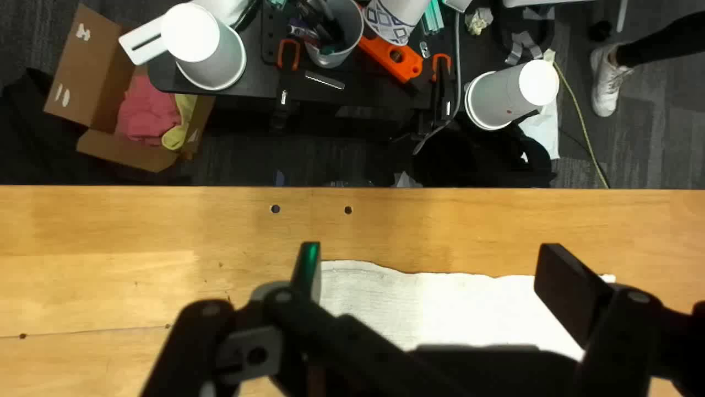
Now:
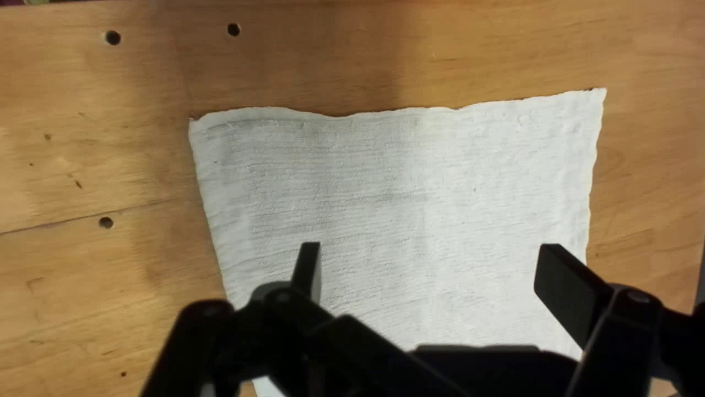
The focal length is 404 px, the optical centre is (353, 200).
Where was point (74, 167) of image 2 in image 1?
[229, 286]
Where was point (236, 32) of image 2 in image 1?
[349, 211]
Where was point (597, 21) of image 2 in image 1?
[603, 226]
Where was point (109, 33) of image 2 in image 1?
[274, 206]
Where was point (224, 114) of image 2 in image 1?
[332, 263]
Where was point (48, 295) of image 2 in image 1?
hidden
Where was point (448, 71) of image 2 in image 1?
[489, 250]
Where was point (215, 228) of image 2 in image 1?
hidden
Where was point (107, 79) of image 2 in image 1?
[265, 233]
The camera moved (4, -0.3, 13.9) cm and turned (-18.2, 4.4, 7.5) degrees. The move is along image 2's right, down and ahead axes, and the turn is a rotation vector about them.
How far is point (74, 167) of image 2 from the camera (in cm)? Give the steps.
Match in image 1: (229, 286)
Lens distortion: small
Corrected for the turn = (229, 286) rotated by (18.2, -4.4, -7.5) degrees = (201, 175)
Parallax in x = 201 − 74 = 127 px
Pixels from centre = 201 − 353 = -152 px
Depth = (focal length × move right − pixels from centre × move ahead) ÷ parallax = (404 × 4 − (-152) × 13.9) ÷ 127 = (1616 − (-2112.8)) ÷ 127 = 3728.8 ÷ 127 = 29.4 cm
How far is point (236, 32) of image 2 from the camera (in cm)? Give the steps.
Match in image 1: (349, 211)
Lens distortion: small
Corrected for the turn = (349, 211) rotated by (18.2, -4.4, -7.5) degrees = (310, 82)
Parallax in x = 310 − 236 = 74 px
Pixels from centre = 310 − 353 = -43 px
Depth = (focal length × move right − pixels from centre × move ahead) ÷ parallax = (404 × 4 − (-43) × 13.9) ÷ 74 = (1616 − (-597.7)) ÷ 74 = 2213.7 ÷ 74 = 29.9 cm
